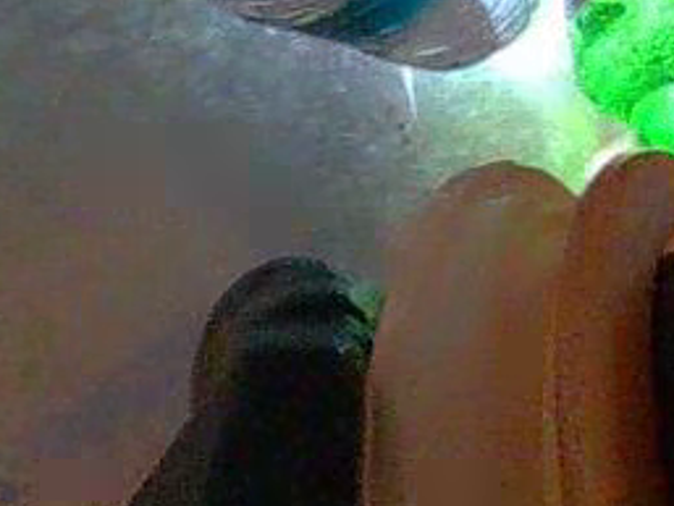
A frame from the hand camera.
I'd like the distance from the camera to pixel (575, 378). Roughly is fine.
8 cm
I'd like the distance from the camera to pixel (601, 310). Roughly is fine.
8 cm
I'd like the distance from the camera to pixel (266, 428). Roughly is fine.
7 cm
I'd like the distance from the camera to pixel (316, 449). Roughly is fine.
7 cm
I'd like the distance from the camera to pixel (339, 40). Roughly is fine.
21 cm
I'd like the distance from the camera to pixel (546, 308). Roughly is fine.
8 cm
